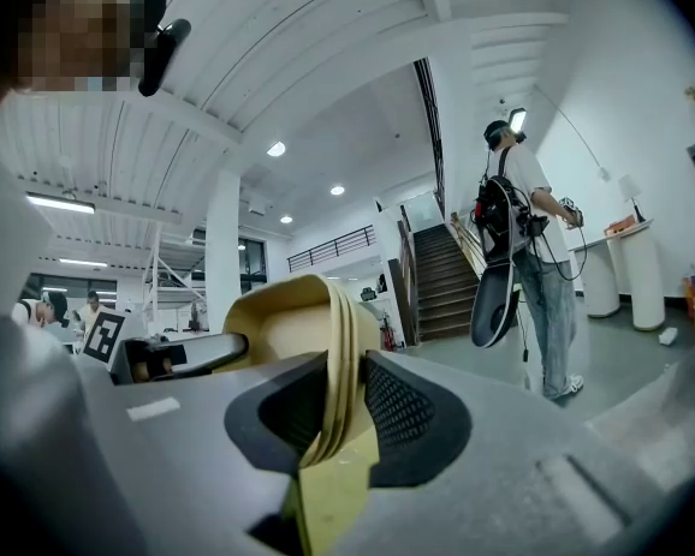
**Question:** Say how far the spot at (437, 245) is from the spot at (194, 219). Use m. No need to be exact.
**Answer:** The distance from the spot at (437, 245) to the spot at (194, 219) is 5.37 m.

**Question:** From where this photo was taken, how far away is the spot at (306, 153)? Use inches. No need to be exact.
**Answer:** In this image, the depth of the spot at (306, 153) is roughly 194 in.

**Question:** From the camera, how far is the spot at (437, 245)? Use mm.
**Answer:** The spot at (437, 245) is at a depth of 4671 mm.

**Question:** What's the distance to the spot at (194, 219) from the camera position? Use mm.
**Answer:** From where the picture was taken, the spot at (194, 219) is about 2128 mm away.

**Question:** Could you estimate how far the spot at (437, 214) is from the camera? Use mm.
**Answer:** Measured from the camera, the spot at (437, 214) is 6547 mm away.

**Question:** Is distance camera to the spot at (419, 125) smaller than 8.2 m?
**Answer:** Yes.

